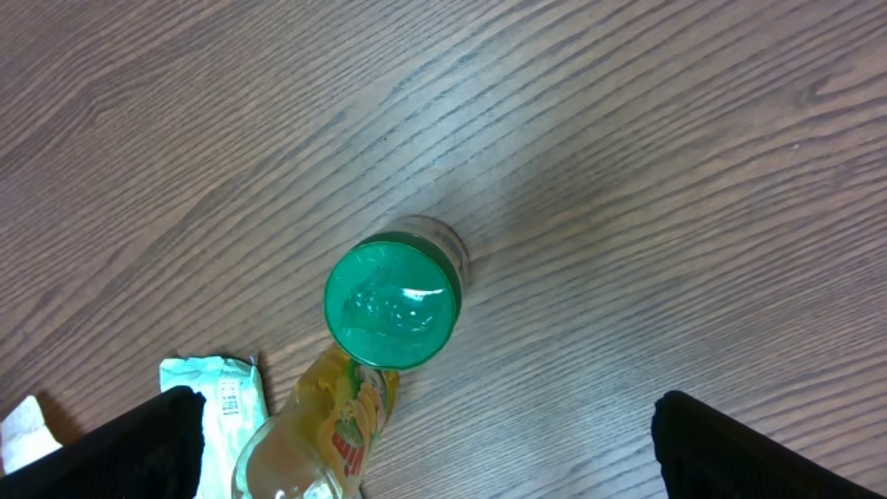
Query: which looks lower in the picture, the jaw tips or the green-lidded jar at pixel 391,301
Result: The jaw tips.
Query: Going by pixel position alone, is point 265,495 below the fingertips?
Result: Yes.
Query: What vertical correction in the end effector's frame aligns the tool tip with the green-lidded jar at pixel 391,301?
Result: 4.0 cm down.
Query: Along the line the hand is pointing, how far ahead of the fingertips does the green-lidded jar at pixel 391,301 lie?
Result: 11.1 cm.
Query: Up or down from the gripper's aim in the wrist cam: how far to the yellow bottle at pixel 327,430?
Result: 10.7 cm down.
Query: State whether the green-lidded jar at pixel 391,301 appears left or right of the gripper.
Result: Left.
